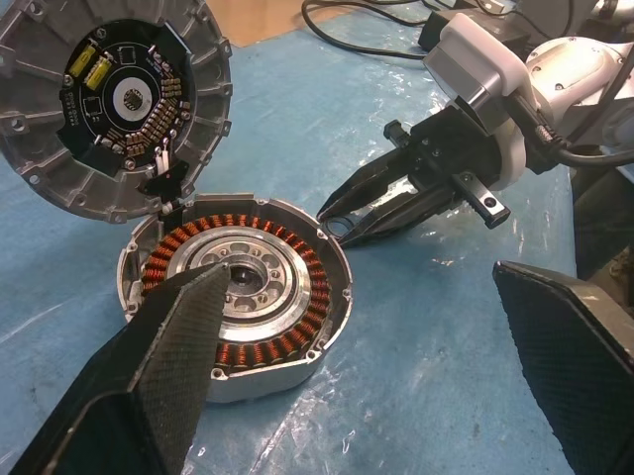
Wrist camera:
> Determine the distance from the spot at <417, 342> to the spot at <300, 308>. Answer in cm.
7.2 centimetres.
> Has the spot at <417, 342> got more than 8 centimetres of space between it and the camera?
Yes.
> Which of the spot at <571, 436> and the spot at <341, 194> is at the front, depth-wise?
The spot at <571, 436>.
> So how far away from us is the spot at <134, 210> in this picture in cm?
15.8 centimetres.
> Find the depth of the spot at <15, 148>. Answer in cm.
11.3 centimetres.
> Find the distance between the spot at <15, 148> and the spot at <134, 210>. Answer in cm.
5.0 centimetres.
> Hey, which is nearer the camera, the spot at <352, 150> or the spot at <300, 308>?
The spot at <300, 308>.
